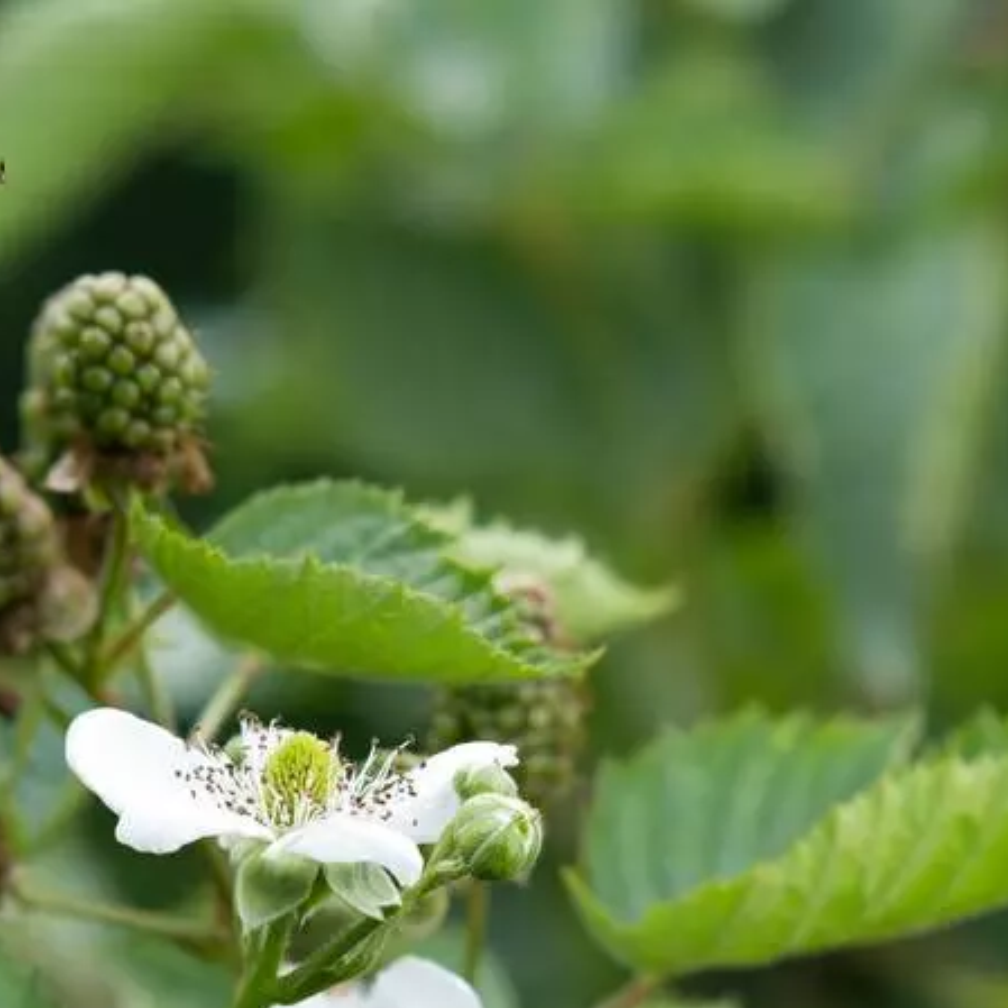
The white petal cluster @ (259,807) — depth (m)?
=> 0.336 m
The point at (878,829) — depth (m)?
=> 0.365 m
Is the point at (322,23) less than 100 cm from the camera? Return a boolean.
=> true
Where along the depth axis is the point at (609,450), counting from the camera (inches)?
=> 27.8 in
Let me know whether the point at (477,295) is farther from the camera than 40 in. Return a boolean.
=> false
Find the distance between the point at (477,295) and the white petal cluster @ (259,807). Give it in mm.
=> 390 mm
